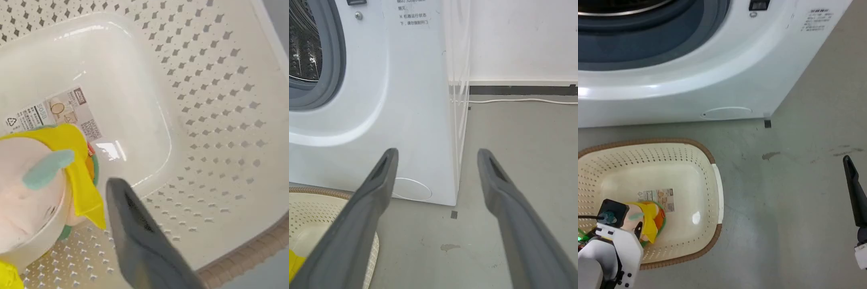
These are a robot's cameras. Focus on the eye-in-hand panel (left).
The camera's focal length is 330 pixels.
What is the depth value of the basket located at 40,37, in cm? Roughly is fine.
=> about 32 cm
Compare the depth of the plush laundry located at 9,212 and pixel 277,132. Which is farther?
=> pixel 277,132
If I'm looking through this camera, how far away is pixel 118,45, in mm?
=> about 339 mm
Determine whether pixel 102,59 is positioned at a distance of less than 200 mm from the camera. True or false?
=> false
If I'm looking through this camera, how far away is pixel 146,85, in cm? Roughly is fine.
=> about 34 cm
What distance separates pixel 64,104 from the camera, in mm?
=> about 327 mm
